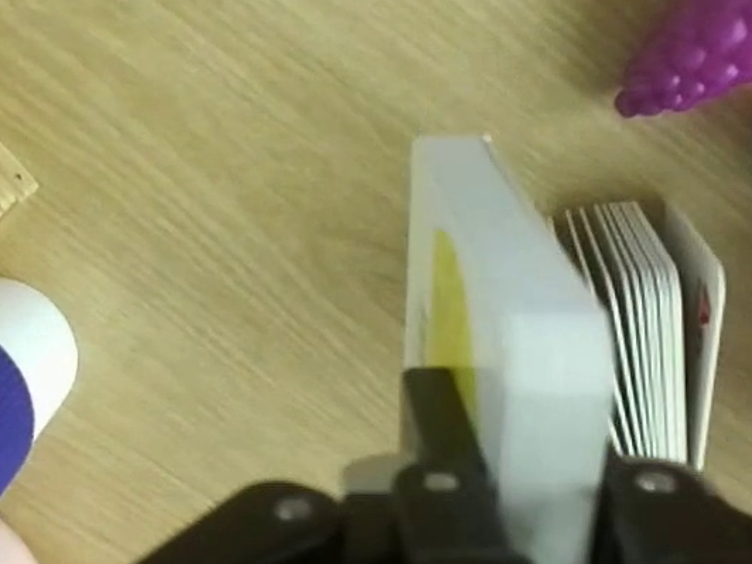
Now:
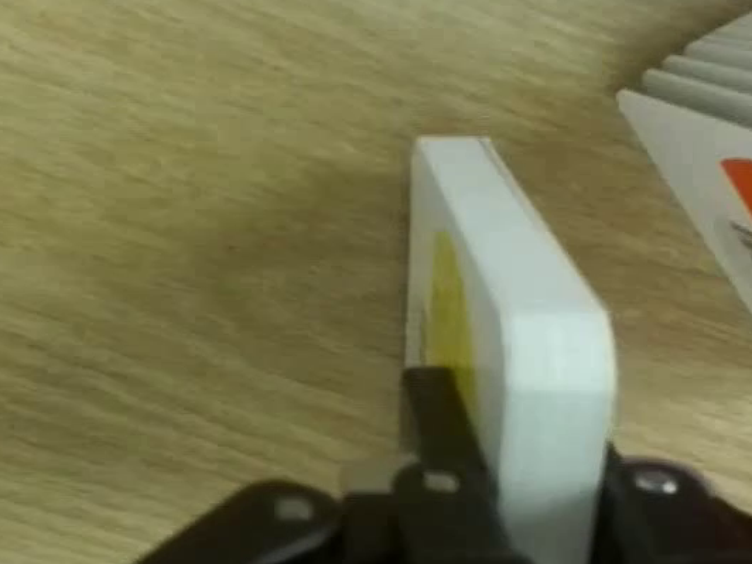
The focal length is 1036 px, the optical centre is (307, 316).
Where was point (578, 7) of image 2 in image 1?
[541, 167]
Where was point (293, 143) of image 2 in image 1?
[371, 183]
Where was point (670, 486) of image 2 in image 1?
on the gripper
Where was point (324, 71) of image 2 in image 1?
[399, 153]
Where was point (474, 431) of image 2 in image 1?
on the gripper
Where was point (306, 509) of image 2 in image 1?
on the gripper
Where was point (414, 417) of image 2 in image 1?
on the gripper
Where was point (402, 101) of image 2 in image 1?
hidden
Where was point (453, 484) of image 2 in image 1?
on the gripper
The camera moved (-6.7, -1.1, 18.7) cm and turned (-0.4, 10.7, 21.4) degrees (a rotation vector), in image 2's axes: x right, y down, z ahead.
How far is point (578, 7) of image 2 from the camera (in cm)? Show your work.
Match in image 1: (541, 167)
Lens distortion: small
With the camera's turn undone = (541, 167) rotated by (0.4, -10.7, -21.4) degrees = (278, 124)
Parallax in x = 278 − 578 = -300 px
Pixels from centre = 278 − 307 = -29 px
Depth = (focal length × move right − pixels from centre × move ahead) / parallax = (1036 × (-6.7) − (-29) × 18.7) / (-300) = (-6941.2 − (-542.3)) / (-300) = -6398.9 / (-300) = 21.3 cm
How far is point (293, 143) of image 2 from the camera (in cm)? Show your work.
Match in image 1: (371, 183)
Lens distortion: small
With the camera's turn undone = (371, 183) rotated by (0.4, -10.7, -21.4) degrees = (126, 196)
Parallax in x = 126 − 293 = -167 px
Pixels from centre = 126 − 307 = -181 px
Depth = (focal length × move right − pixels from centre × move ahead) / parallax = (1036 × (-6.7) − (-181) × 18.7) / (-167) = (-6941.2 − (-3384.7)) / (-167) = -3556.5 / (-167) = 21.3 cm
